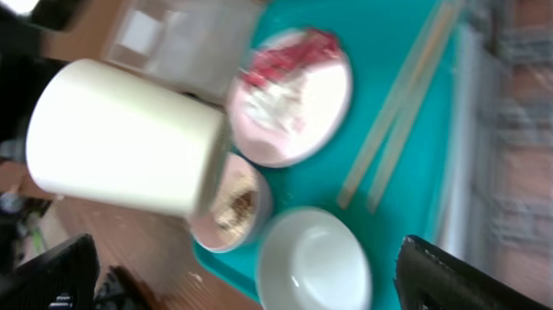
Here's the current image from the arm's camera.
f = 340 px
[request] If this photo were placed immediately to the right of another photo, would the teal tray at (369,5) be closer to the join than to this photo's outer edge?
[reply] no
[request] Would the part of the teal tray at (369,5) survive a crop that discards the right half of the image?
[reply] no
